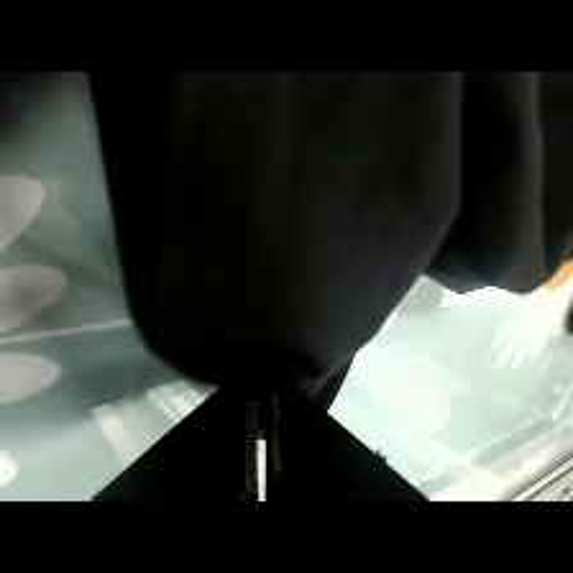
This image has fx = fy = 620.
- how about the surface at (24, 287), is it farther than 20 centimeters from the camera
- no
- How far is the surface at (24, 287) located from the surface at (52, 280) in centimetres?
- 0.5 centimeters
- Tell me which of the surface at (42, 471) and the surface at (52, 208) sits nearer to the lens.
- the surface at (52, 208)
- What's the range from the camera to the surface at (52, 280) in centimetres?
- 11.7 centimeters
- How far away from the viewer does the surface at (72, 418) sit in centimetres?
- 13.4 centimeters
